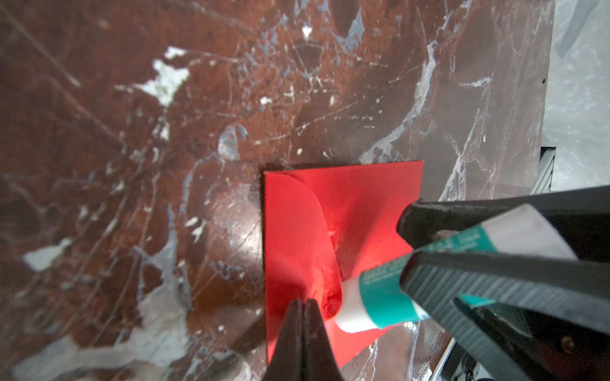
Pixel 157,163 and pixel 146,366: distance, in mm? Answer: 61
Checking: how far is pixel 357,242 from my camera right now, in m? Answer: 0.115
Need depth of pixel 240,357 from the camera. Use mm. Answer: 88
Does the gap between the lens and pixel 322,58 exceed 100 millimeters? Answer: No
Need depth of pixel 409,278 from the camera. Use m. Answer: 0.069
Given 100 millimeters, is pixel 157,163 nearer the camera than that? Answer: Yes
